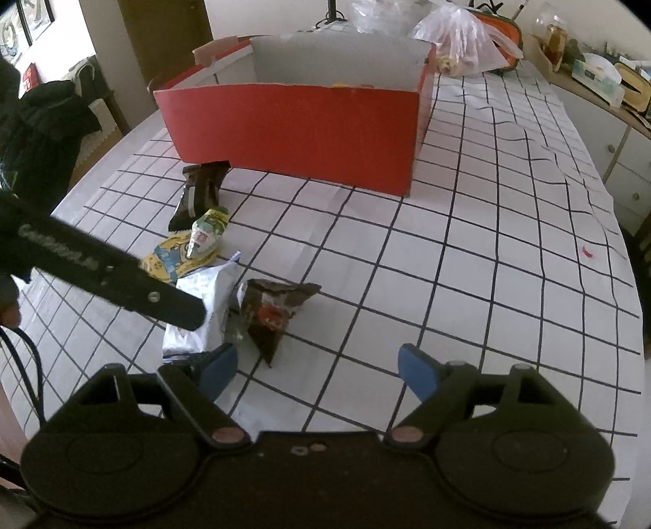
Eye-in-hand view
What is the direct line distance between the brown packet @ x=272, y=313 and the desk @ x=508, y=252?
(A) 0.201 m
(B) 0.419 m
(A)
Give me the depth of the brown packet @ x=272, y=313.
(A) 0.182 m
(B) 0.086 m
(A)
What's the distance to the desk @ x=508, y=252 from the camera position?
(A) 0.122 m
(B) 0.226 m
(B)
